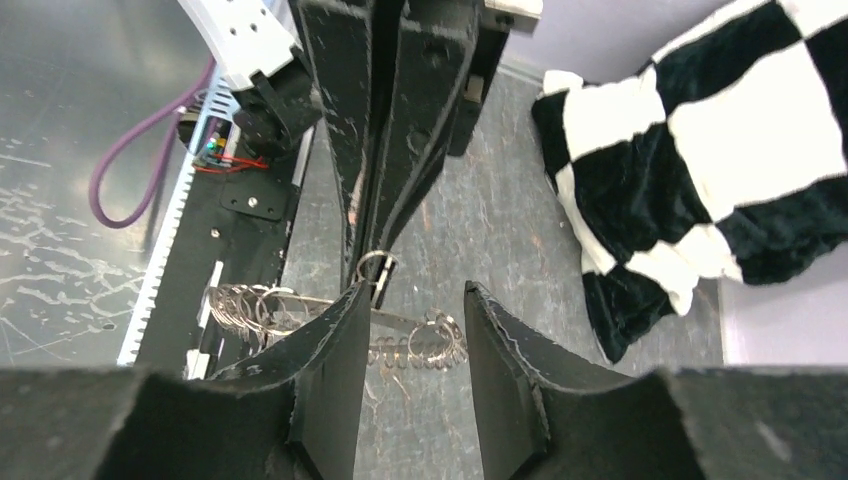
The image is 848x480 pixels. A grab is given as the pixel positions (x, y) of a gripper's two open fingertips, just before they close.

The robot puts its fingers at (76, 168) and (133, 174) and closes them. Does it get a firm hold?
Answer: Yes

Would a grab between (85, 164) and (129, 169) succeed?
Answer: Yes

